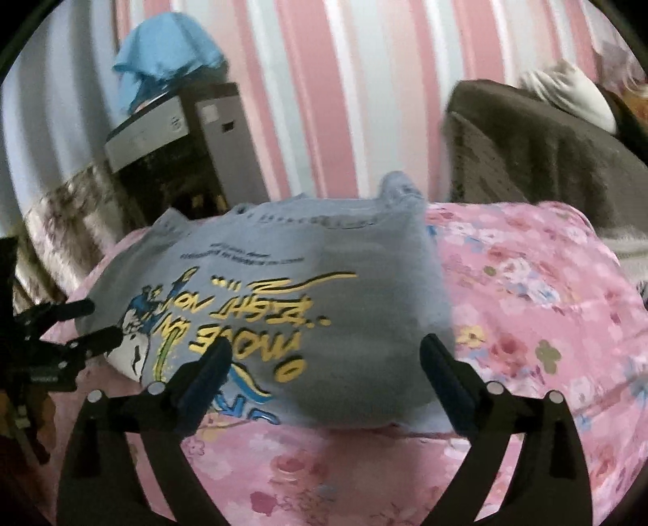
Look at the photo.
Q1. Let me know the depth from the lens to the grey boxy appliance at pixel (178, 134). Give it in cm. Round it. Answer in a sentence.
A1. From where the picture was taken, the grey boxy appliance at pixel (178, 134) is about 45 cm away.

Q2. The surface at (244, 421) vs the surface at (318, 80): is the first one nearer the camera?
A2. yes

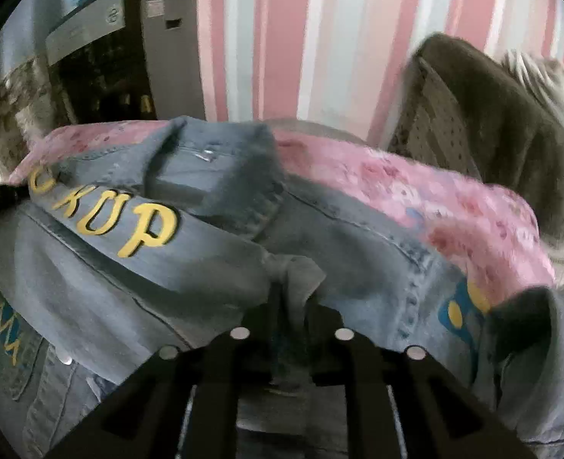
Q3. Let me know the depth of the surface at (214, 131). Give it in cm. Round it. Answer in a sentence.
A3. From where the picture was taken, the surface at (214, 131) is about 23 cm away.

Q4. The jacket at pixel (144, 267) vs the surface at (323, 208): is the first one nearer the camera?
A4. yes

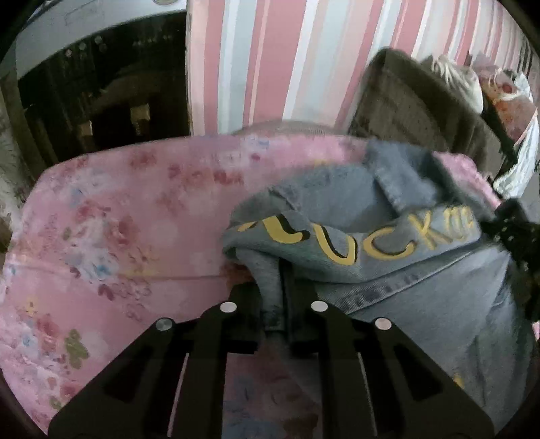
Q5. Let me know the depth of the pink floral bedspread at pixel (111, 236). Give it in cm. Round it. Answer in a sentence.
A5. From where the picture was taken, the pink floral bedspread at pixel (111, 236) is about 14 cm away.

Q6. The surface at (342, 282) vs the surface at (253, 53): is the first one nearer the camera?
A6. yes

